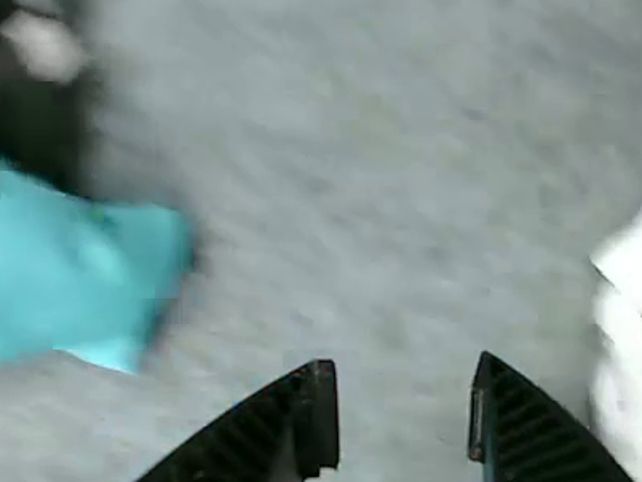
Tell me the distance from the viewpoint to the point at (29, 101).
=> about 22.8 cm
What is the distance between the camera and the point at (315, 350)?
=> about 24.7 cm
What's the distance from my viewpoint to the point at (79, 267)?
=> about 20.6 cm
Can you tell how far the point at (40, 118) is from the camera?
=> about 23.0 cm
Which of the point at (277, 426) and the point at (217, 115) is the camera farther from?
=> the point at (217, 115)
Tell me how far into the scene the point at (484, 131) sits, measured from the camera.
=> about 22.5 cm
